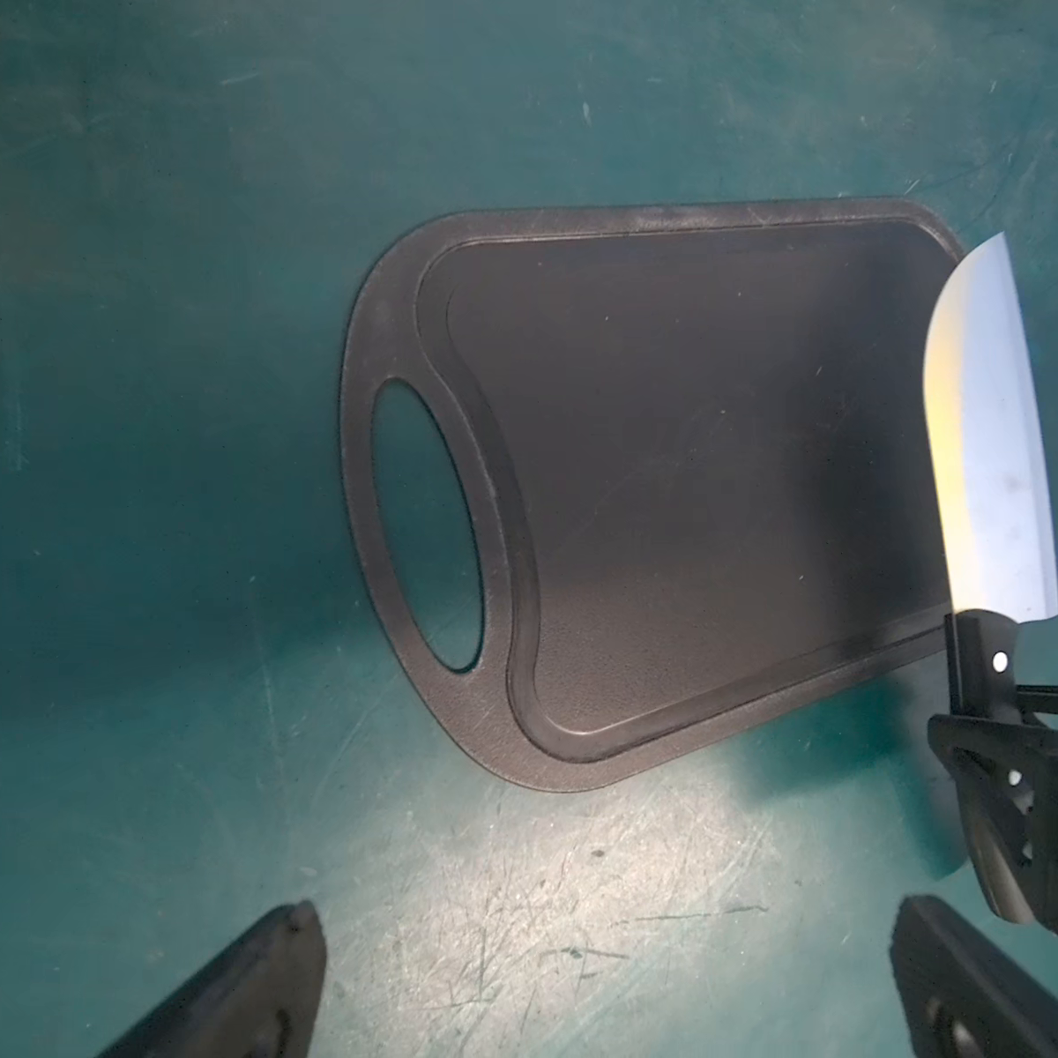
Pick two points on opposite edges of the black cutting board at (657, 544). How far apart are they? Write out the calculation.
Physical span ≈ 20.6 cm
Opposite edges: (645, 208), (665, 759)
Apparent span = √((665 - 645)² + (759 - 208)²) = 551 px
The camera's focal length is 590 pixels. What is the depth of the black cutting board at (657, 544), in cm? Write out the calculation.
Depth = focal length · physical span / apparent span = 590 · 20.6 / 551 = 22.1 cm
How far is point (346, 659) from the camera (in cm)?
19.5
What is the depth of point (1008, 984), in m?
0.07
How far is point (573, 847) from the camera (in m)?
0.22
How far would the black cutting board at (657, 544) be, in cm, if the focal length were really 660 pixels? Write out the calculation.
Depth = focal length · physical span / apparent span = 660 · 20.6 / 551 = 24.7 cm
